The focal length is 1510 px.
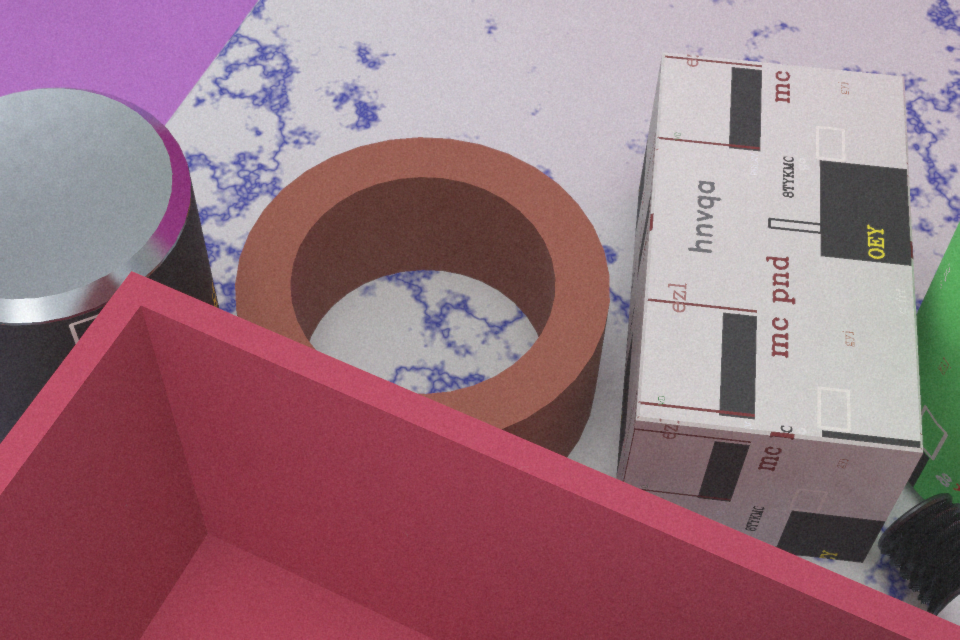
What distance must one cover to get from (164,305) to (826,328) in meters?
0.175

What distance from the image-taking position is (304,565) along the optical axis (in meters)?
0.422

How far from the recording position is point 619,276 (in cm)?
49.5

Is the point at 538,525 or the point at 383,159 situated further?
the point at 383,159

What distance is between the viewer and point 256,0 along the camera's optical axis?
170.3 cm

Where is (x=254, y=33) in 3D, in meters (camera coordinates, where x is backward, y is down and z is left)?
(-0.553, -0.105, 0.082)

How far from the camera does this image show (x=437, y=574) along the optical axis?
38.4 centimetres

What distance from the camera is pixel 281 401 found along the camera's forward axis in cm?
34.6

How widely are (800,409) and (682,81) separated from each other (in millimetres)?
115

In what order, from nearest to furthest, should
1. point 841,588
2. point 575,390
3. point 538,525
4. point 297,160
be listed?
point 841,588 → point 538,525 → point 575,390 → point 297,160

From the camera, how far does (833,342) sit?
401 millimetres

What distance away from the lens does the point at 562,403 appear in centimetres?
42.1

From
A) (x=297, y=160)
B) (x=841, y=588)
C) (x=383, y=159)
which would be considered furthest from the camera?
(x=297, y=160)

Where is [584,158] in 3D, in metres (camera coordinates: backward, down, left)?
(-0.523, -0.056, -0.036)

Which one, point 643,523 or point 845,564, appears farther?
point 845,564

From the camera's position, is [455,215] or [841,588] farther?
[455,215]

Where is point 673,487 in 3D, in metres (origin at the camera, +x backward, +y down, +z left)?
(-0.415, 0.046, -0.053)

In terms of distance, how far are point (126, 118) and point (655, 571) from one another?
175 millimetres

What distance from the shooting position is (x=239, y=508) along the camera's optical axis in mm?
411

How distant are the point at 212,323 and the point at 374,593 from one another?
0.111 m

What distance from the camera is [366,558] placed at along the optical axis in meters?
0.397

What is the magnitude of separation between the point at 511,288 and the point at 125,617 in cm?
15.9

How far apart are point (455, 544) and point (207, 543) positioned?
0.103 metres
